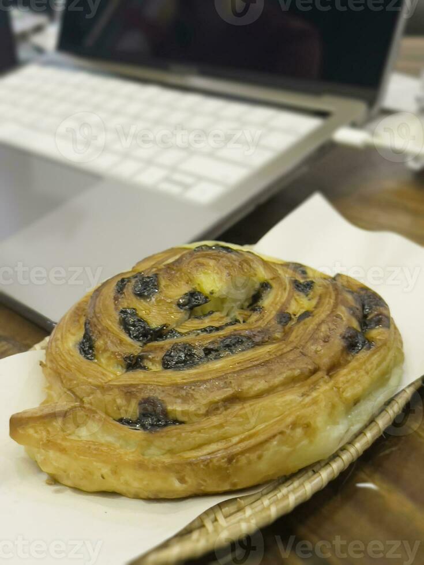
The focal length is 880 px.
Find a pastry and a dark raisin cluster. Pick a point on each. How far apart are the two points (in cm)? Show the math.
Pastry: at (209, 374), depth ≈ 27.9 cm
Dark raisin cluster: at (203, 354), depth ≈ 28.7 cm
Offset across the image ≈ 0.6 cm
Depth offset = 28.7 - 27.9 = 0.8 cm
Straight-line distance = √(offset across the image² + depth offset²) = √(0.6² + 0.8²) = 1.0 cm
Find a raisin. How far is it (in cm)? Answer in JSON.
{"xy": [150, 416], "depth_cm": 27.6}
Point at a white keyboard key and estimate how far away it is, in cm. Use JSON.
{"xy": [214, 169], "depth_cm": 42.6}
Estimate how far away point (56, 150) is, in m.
0.456
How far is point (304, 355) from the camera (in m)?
0.284
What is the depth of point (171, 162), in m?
0.436
